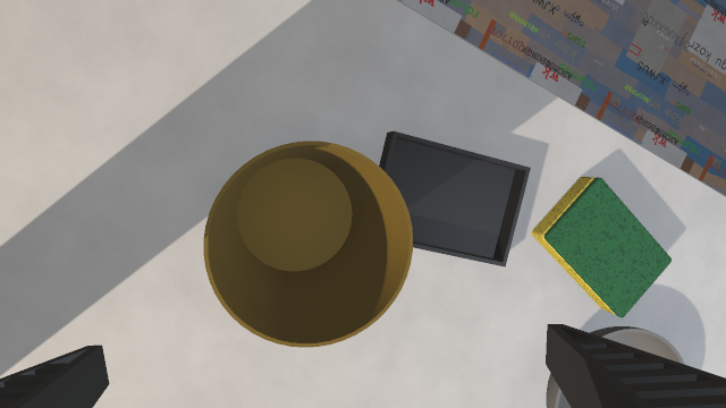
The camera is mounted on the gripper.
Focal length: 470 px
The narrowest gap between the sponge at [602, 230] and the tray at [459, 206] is 28 mm.
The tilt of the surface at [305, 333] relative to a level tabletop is 90 degrees.
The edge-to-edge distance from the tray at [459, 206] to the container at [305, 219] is 9 mm.
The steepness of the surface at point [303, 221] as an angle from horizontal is 0 degrees.
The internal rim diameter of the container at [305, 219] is 102 mm.
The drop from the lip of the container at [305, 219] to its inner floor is 132 mm.
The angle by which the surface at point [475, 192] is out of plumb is 90 degrees.
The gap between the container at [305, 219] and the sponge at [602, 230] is 159 mm.
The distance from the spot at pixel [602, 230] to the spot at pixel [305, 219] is 253 mm.
